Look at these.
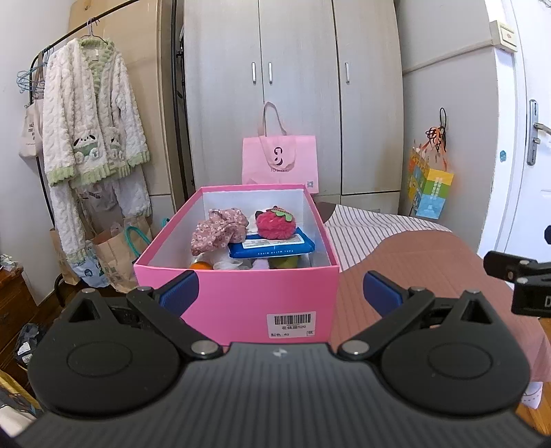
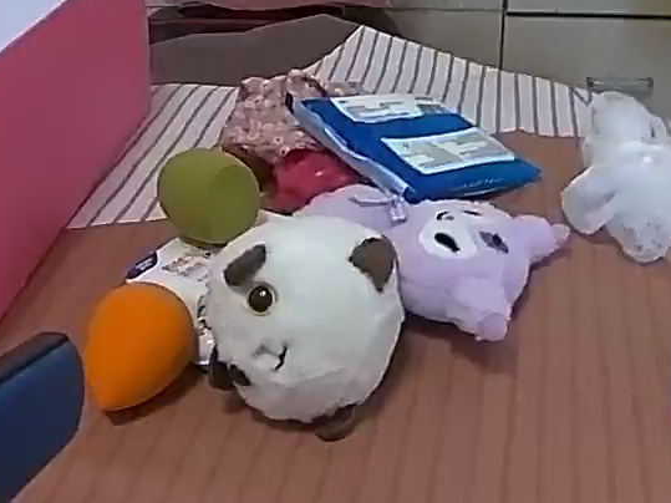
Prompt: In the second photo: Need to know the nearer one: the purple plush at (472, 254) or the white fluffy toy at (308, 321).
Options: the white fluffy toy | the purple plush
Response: the white fluffy toy

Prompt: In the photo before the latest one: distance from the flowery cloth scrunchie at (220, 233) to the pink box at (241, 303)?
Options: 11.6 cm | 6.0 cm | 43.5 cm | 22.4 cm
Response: 11.6 cm

